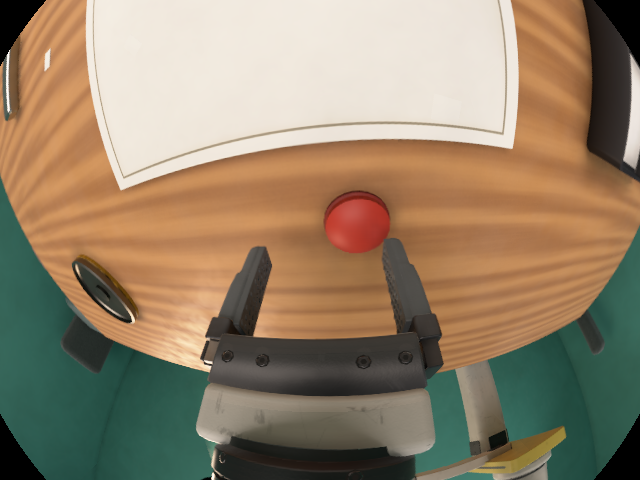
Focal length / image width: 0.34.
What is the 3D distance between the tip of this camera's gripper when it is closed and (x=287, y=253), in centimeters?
5.3

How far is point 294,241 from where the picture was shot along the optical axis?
0.548ft

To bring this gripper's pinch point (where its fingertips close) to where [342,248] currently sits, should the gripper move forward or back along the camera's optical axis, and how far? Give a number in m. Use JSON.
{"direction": "forward", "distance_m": 0.022}

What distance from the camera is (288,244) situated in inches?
6.66

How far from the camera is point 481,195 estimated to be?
13.3 centimetres

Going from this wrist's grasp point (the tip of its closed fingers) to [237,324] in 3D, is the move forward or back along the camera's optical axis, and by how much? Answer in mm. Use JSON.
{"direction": "back", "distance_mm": 45}

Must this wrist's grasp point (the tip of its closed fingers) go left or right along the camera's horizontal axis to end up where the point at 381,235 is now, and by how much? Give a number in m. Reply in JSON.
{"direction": "right", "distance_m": 0.038}

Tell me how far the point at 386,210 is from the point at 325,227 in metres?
0.044

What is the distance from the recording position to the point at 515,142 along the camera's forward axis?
10.4 cm

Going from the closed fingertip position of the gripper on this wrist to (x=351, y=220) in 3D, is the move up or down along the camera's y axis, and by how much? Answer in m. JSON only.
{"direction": "up", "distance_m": 0.020}

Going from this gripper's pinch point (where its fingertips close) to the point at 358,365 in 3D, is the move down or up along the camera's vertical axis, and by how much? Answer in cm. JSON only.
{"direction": "down", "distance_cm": 2.9}

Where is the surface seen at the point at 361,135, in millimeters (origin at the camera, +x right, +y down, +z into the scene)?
(24, -59, 114)

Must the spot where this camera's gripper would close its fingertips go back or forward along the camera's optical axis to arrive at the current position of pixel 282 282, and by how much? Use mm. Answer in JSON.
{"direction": "forward", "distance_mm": 66}

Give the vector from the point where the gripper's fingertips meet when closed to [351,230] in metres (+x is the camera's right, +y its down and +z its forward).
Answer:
(0.017, -0.014, 0.007)

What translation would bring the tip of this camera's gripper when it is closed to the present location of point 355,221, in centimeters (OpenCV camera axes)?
(1.9, -1.9, 0.4)

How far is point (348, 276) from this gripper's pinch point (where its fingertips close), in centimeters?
6.6

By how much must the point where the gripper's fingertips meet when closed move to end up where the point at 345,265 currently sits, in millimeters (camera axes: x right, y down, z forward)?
(18, 13, 50)

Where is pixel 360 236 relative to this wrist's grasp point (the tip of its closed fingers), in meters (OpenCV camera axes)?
(0.023, -0.010, 0.009)

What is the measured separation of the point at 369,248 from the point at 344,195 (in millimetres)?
41

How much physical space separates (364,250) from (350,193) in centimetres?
4.1
